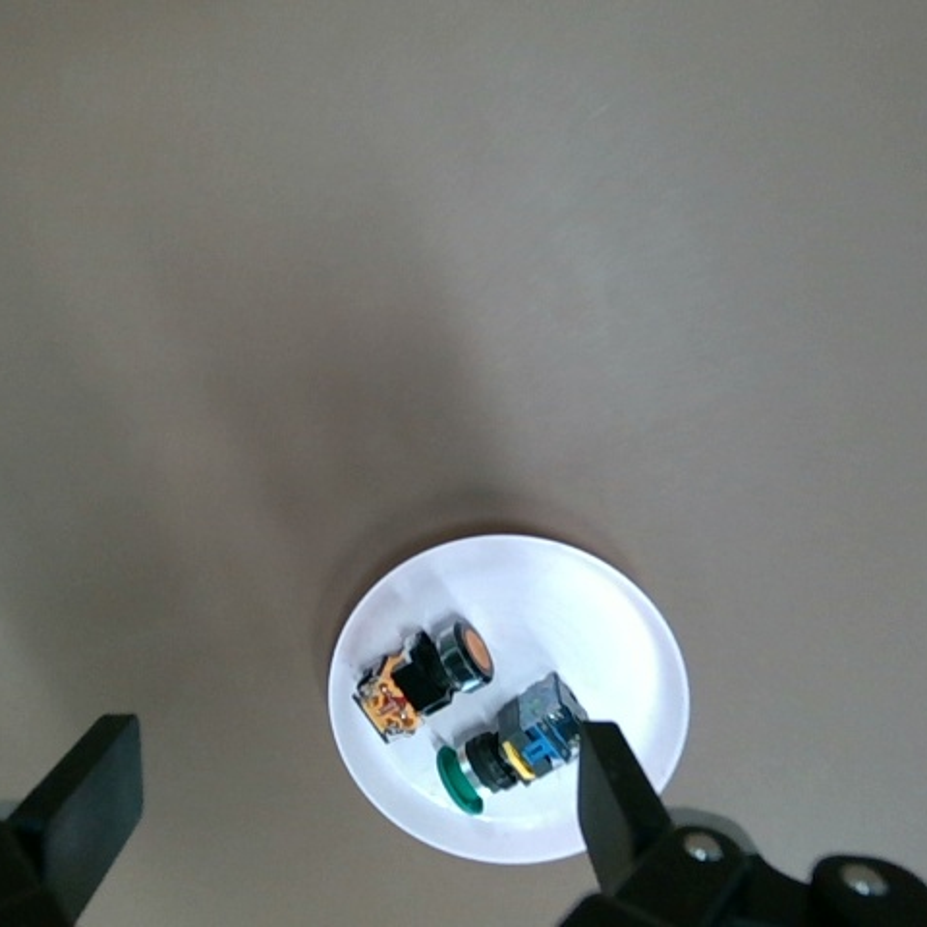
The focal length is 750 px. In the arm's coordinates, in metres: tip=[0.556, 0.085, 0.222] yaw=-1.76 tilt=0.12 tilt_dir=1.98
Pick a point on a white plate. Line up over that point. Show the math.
White plate: at (605, 618)
Spot straight below the gripper: (435, 501)
Offset right in the picture ≈ 0.088 m
Offset up in the picture ≈ -0.060 m
Picture right, in the arm's axes = (cos(yaw), sin(yaw)) = (cos(-1.76), sin(-1.76)) = (-0.188, -0.982)
Picture up, in the arm's axes = (-sin(yaw), cos(yaw)) = (0.982, -0.188)
Move = offset right · picture right + offset up · picture up = 0.088 · (-0.188, -0.982) + (-0.060) · (0.982, -0.188) = (-0.075, -0.075) m
Target = tip + move = (0.556, 0.085) + (-0.075, -0.075) = (0.481, 0.010) m
Length of the move = √((-0.075)² + (-0.075)²) = 0.106 m
Lined up already (within 0.02 m)? 0.106 ≥ 0.02, so no
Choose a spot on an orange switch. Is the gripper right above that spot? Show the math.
Orange switch: at (427, 676)
Spot straight below the gripper: (435, 501)
Offset right in the picture ≈ -0.002 m
Offset up in the picture ≈ -0.082 m
Picture right, in the arm's axes = (cos(yaw), sin(yaw)) = (cos(-1.76), sin(-1.76)) = (-0.188, -0.982)
Picture up, in the arm's axes = (-sin(yaw), cos(yaw)) = (0.982, -0.188)
Move = offset right · picture right + offset up · picture up = -0.002 · (-0.188, -0.982) + (-0.082) · (0.982, -0.188) = (-0.080, 0.017) m
Target = tip + move = (0.556, 0.085) + (-0.080, 0.017) = (0.476, 0.102) m
Length of the move = √((-0.080)² + 0.017²) = 0.082 m
Lined up (within 0.02 m)? 0.082 ≥ 0.02, so no
